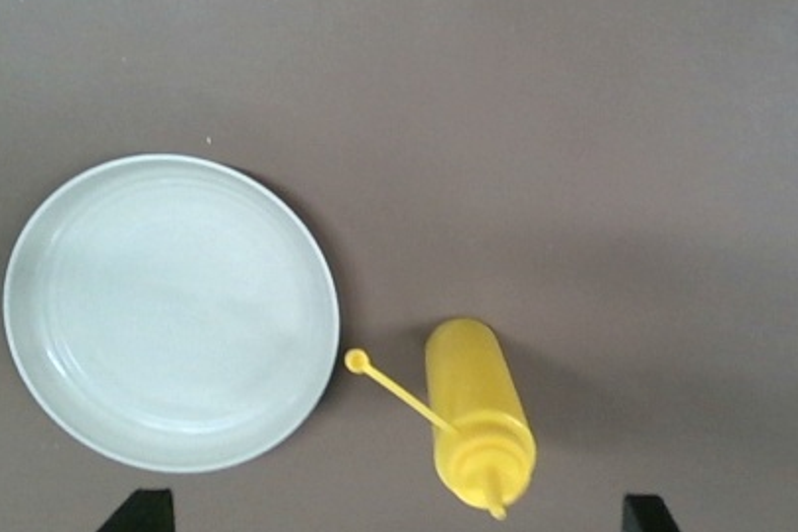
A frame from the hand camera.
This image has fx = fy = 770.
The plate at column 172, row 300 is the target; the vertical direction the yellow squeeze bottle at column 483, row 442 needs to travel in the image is up.
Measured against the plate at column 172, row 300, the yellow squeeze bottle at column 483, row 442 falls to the right in the image.
